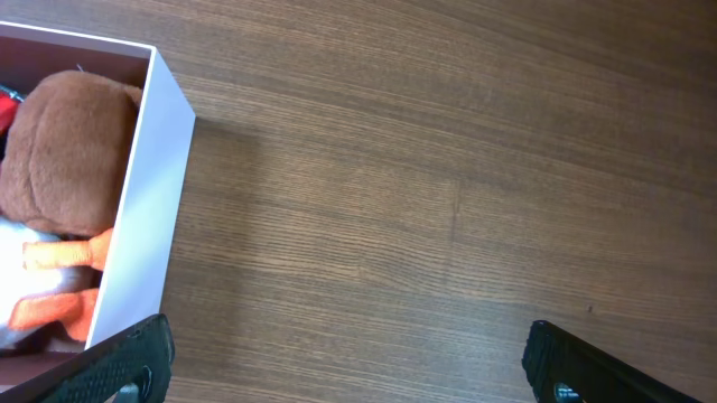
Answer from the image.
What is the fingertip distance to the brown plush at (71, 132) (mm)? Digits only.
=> 205
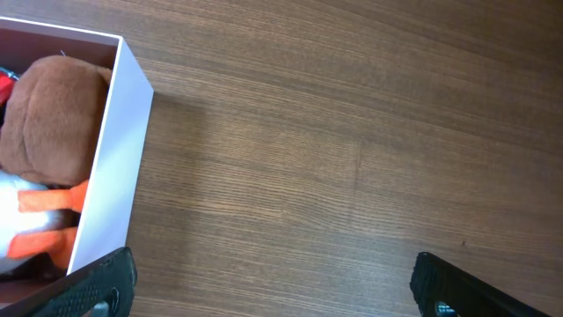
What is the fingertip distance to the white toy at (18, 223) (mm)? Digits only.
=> 213
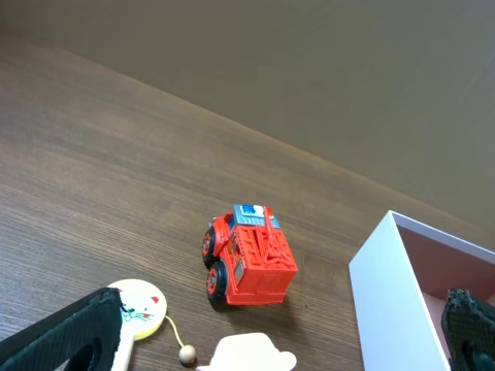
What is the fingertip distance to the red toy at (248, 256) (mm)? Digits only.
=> 166
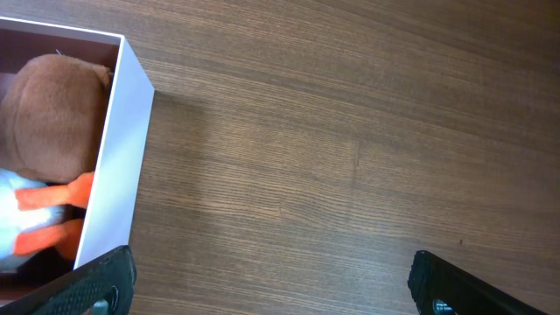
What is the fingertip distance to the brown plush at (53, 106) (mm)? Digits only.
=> 204
